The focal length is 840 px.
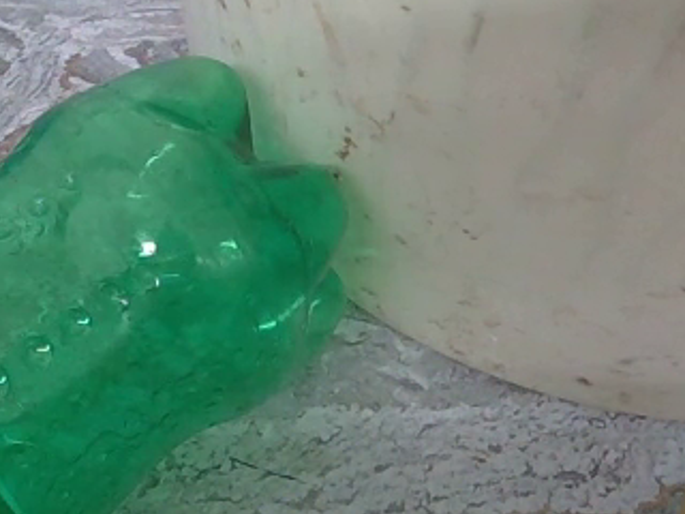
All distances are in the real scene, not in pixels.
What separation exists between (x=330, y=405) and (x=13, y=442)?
0.234 feet

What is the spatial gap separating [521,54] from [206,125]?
0.054 meters

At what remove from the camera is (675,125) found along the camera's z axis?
103 millimetres

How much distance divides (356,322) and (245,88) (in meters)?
0.056

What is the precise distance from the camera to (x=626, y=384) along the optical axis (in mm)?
159

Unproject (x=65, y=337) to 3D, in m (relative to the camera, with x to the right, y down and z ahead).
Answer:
(-0.038, 0.011, 0.114)

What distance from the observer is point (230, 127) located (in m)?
0.138

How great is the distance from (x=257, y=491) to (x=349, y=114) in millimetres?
71

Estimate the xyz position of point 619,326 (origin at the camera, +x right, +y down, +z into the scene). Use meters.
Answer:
(0.045, 0.011, 0.144)

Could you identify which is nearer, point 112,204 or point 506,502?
point 112,204

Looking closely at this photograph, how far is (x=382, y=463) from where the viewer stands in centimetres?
15.9

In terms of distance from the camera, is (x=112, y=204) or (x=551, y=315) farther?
(x=551, y=315)

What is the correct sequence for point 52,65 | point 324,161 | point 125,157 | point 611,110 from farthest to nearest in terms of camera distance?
point 52,65, point 324,161, point 125,157, point 611,110

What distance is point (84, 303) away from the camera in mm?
116

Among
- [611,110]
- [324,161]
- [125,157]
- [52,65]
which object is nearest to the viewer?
[611,110]

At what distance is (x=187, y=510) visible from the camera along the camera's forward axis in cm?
15.1

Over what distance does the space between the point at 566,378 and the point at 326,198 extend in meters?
0.059

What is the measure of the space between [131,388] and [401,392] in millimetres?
63

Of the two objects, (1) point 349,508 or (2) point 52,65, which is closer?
(1) point 349,508

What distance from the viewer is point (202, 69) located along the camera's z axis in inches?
5.37

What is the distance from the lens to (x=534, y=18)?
0.097 meters

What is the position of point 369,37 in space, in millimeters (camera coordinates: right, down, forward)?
(4, -30, 115)

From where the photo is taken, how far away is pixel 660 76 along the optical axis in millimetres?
97
